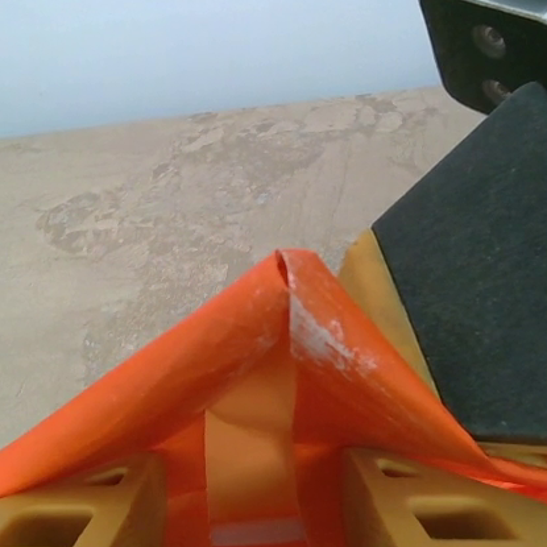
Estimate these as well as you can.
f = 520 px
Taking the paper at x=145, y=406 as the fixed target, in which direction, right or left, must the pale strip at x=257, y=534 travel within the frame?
left

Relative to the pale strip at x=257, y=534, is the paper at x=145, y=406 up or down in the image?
up

